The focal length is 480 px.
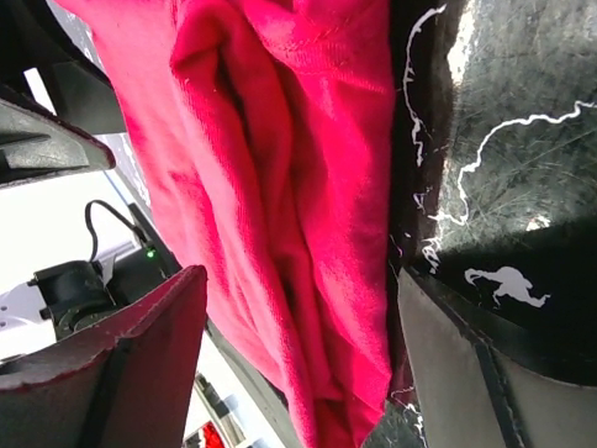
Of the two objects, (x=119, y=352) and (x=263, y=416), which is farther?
(x=263, y=416)

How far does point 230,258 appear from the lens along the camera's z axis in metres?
0.177

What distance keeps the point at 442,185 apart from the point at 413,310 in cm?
3.7

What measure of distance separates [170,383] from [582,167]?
0.312ft

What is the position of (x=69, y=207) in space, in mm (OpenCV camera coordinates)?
(-402, -28, 852)

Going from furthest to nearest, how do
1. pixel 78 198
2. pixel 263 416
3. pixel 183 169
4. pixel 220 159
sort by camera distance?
pixel 78 198 > pixel 263 416 > pixel 183 169 > pixel 220 159

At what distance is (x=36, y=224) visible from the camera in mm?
839

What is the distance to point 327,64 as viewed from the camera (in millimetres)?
99

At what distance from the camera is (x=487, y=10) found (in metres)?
0.084

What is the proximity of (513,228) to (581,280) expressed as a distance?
0.055 feet

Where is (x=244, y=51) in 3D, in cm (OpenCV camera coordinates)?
(-1.3, -4.3, 11.9)

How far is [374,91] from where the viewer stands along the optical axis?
10.4cm

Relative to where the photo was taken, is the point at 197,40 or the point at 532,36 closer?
the point at 532,36

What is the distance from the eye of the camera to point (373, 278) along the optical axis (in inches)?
5.76

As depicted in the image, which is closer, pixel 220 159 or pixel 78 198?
pixel 220 159

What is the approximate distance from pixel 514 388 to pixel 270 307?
10.1cm

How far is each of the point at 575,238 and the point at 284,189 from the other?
79 mm

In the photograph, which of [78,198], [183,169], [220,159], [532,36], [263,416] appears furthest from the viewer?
[78,198]

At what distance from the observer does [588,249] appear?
9.0 centimetres

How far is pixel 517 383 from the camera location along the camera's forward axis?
0.068 meters

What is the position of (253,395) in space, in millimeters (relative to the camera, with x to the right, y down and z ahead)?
(-50, 192, 548)

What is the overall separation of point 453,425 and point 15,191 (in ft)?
2.769

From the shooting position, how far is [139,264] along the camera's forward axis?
584mm
